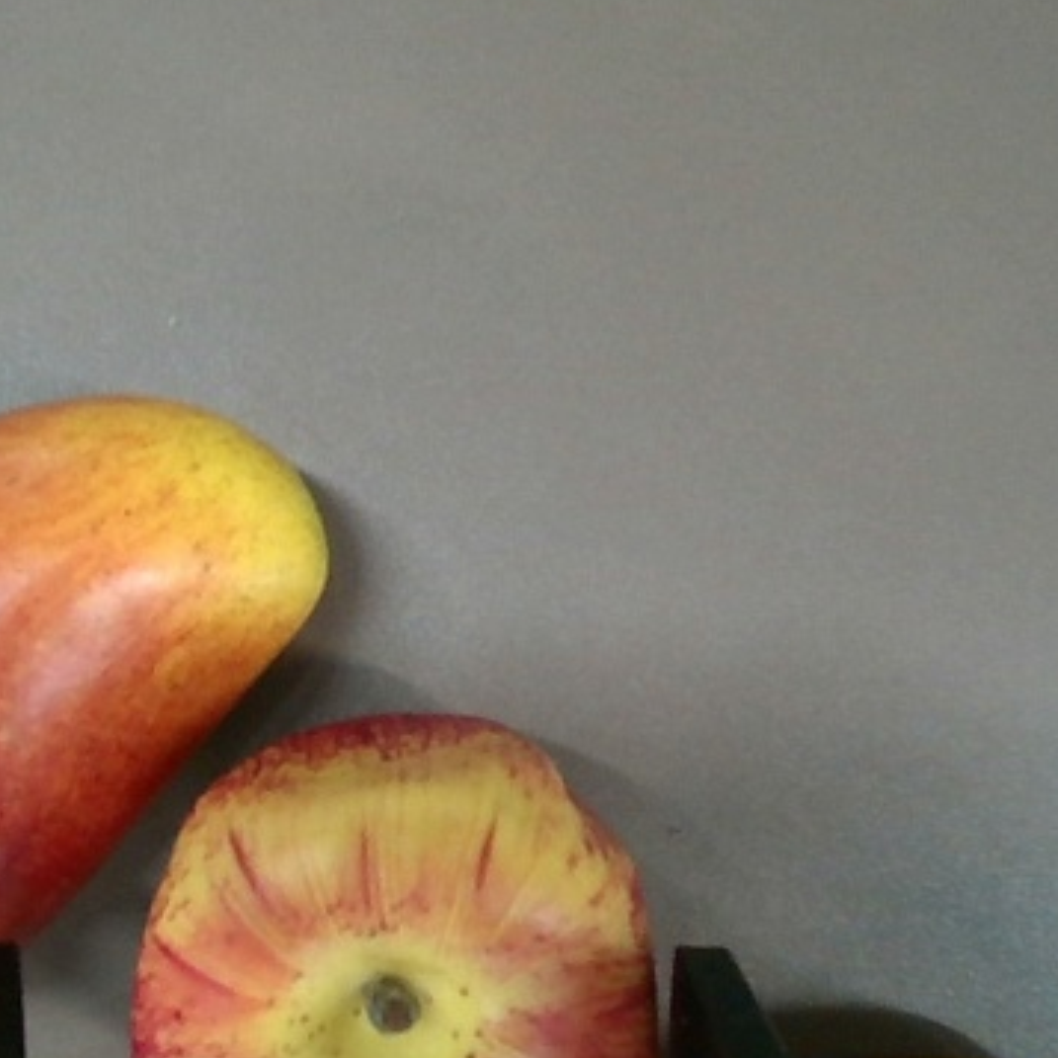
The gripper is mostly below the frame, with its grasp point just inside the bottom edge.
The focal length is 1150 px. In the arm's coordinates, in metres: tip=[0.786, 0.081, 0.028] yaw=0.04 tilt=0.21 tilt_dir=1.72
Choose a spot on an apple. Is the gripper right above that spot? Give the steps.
Apple: at (389, 1000)
Going straight down, the gripper lands at: (346, 1015)
Gap right in the picture ≈ 0.008 m
Gap up in the picture ≈ 0.010 m
Picture right, in the arm's axes = (cos(yaw), sin(yaw)) = (cos(0.04), sin(0.04)) = (0.999, 0.040)
Picture up, in the arm's axes = (-sin(yaw), cos(yaw)) = (-0.040, 0.999)
Move = gap right × picture right + gap up × picture up = 0.008 × (0.999, 0.040) + 0.010 × (-0.040, 0.999) = (0.008, 0.010) m
New position = tip + move = (0.786, 0.081) + (0.008, 0.010) = (0.794, 0.091) m
Distance to move = √(0.008² + 0.010²) = 0.013 m
Lined up (within 0.02 m)? 0.013 < 0.02, so yes
